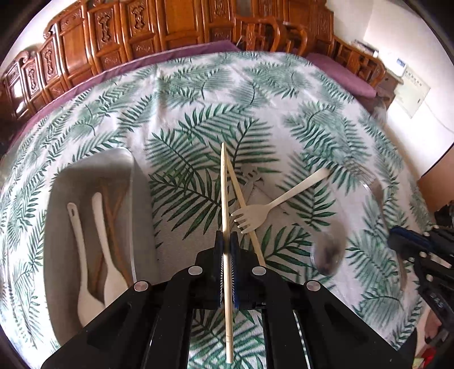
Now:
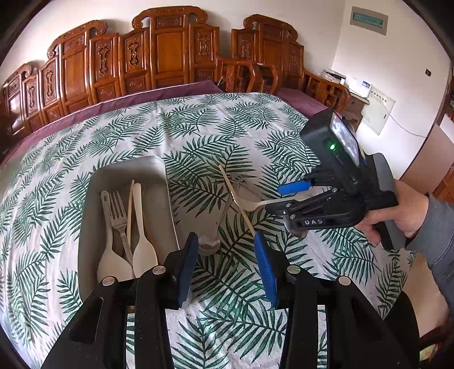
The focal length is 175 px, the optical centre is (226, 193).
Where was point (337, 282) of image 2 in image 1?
on the gripper
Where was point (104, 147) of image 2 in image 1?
[88, 128]
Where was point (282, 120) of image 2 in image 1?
[315, 87]
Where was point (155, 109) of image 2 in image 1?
[154, 73]
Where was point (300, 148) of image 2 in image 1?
[340, 129]
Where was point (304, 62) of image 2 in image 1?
[334, 28]
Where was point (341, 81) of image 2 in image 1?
[374, 54]
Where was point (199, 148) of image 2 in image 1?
[201, 123]
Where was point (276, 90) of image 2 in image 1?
[305, 52]
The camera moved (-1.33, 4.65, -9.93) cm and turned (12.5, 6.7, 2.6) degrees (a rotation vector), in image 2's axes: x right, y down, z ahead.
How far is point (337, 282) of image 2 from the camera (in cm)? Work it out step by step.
Same point in image 1: it moves with the camera, so can't triangulate
Depth ≈ 6.3 cm
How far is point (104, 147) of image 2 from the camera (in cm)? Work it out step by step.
Same point in image 1: (88, 128)
Lens distortion: too large to triangulate
Depth ≈ 32.9 cm
